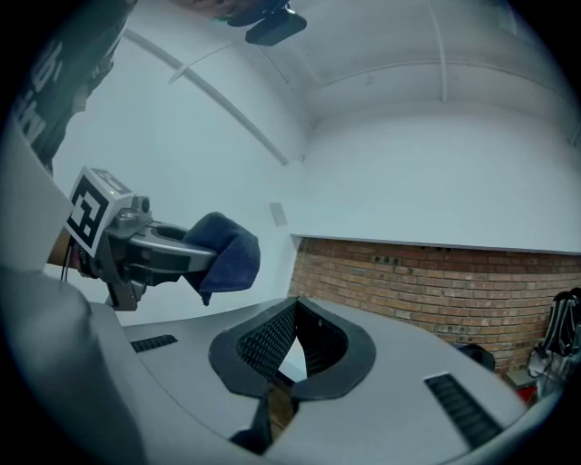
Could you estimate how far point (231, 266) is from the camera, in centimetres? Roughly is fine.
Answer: 15 cm
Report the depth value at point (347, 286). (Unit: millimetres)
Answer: 981 mm
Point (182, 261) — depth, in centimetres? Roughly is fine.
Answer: 12 cm
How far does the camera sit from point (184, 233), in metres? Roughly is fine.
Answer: 0.18 m
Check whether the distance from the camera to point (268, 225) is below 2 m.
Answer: Yep
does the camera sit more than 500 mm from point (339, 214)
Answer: Yep
